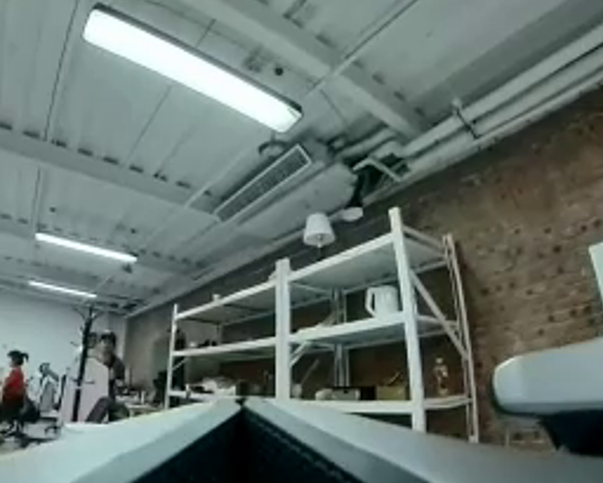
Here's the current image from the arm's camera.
Operator: what depth is the surface at (323,385) at
A rough figure will do. Spell it out.
Robot: two hundred seventy-nine centimetres
Operator: Is it more than 70 centimetres from the camera to the surface at (175,53)? (Y/N)
Robot: Y
Operator: From the camera, how far is the surface at (279,227)? A rough figure will do. Spell it out.
Robot: three hundred fifty centimetres
